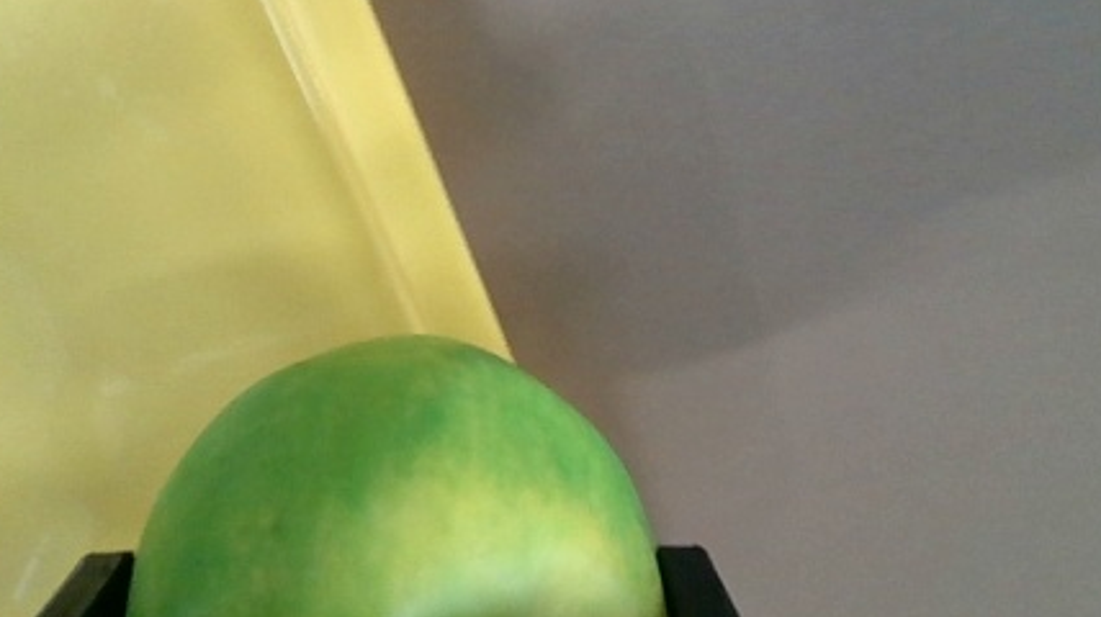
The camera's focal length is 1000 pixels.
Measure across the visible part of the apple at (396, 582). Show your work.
True size: about 7.1 cm
Opposite edges: (132, 582), (659, 582)
Size in pixels = 659 - 132 = 527 px
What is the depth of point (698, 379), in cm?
26.0
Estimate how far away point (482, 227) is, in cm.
23.7
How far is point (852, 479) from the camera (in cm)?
27.7
